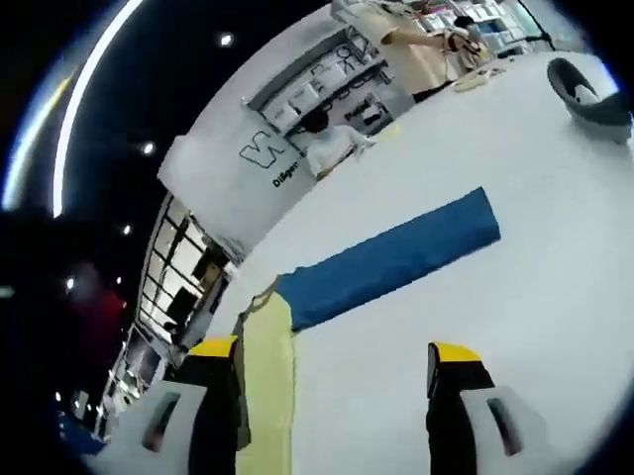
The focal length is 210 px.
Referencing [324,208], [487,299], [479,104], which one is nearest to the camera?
[487,299]

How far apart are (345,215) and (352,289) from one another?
255mm

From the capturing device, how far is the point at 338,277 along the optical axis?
306mm

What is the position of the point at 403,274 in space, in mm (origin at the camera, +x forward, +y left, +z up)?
(217, -81, -30)

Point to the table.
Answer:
(515, 327)

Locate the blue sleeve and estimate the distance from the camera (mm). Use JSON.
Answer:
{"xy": [391, 257], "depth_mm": 248}

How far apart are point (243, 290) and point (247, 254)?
7.822ft

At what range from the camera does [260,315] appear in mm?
452

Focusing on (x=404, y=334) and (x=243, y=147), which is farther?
(x=243, y=147)

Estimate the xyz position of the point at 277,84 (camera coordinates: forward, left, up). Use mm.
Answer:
(1830, 601, 1893)

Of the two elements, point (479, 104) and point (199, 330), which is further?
point (199, 330)

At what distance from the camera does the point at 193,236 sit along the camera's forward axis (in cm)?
351.1

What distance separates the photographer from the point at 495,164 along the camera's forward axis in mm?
198

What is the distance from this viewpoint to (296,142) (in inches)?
96.87

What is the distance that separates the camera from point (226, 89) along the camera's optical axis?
78.68 inches

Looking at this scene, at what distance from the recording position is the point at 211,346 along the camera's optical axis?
0.296ft

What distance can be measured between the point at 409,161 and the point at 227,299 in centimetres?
97.3

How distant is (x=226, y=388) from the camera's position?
0.210 ft

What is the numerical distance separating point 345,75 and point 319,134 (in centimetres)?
87.5
